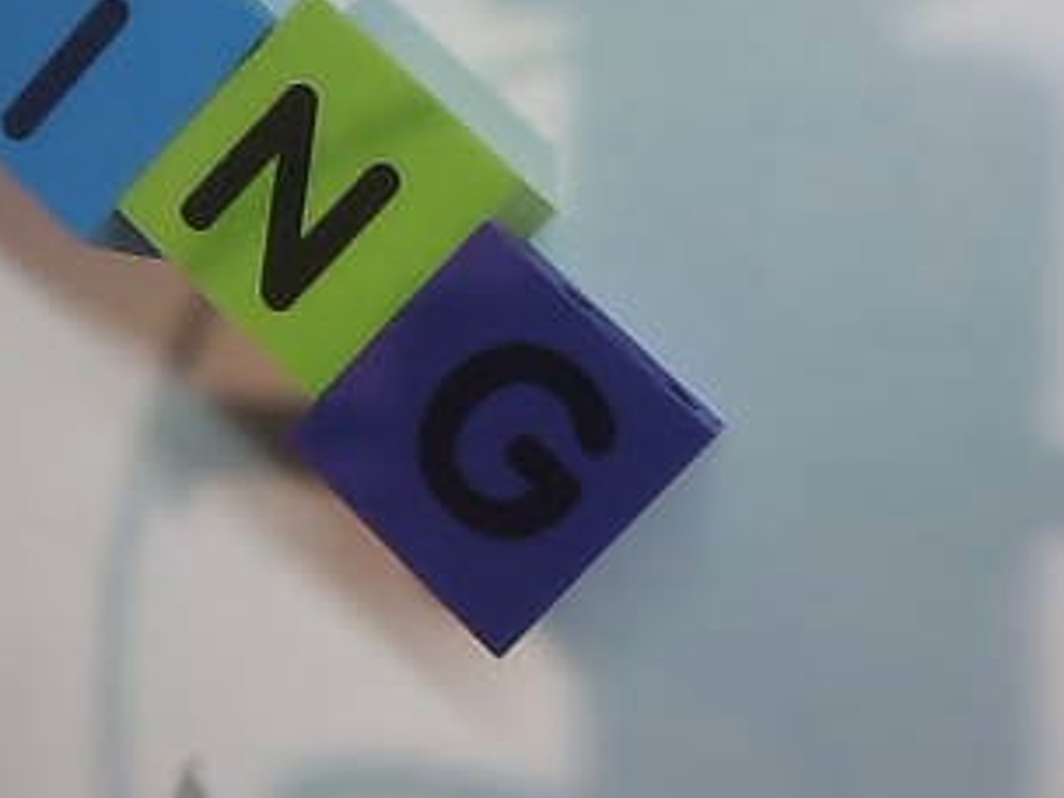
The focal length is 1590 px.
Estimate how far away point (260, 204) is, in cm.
26.6
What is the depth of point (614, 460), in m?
0.250
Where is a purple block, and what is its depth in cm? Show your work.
Location: (502, 432)
Edges: (393, 545), (608, 320)
Span in pixels = sqrt((608 - 393)^2 + (545 - 320)^2) = 311 px
True span: about 5.0 cm
Depth = focal length * true span / span in pixels = 1590 * 5.0 / 311 = 25.6 cm
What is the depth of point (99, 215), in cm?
27.3
